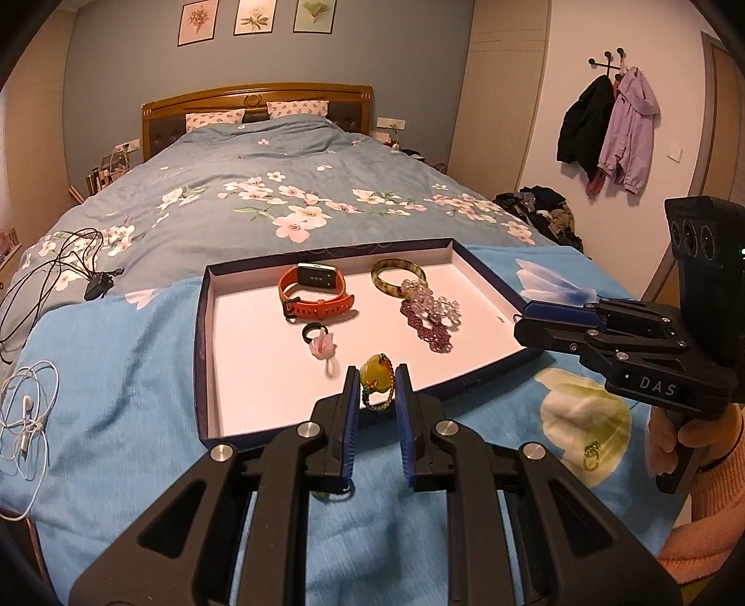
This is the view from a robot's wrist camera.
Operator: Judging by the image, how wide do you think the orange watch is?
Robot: Somewhere near 6.8 centimetres.
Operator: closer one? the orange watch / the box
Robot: That would be the box.
